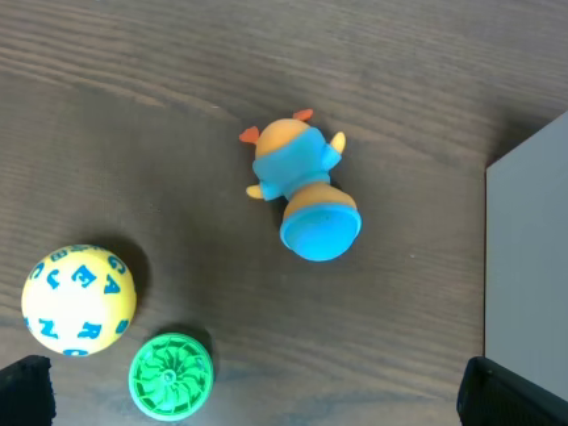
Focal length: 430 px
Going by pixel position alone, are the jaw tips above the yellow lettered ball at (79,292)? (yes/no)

No.

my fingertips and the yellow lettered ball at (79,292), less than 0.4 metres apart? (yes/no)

Yes.

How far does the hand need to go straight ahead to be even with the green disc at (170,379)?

~0.122 metres.

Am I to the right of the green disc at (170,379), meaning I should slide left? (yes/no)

Yes.

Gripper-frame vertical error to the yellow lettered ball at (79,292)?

0.062 metres down.

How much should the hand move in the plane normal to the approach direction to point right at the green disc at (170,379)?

0.048 metres left / 0.123 metres down.

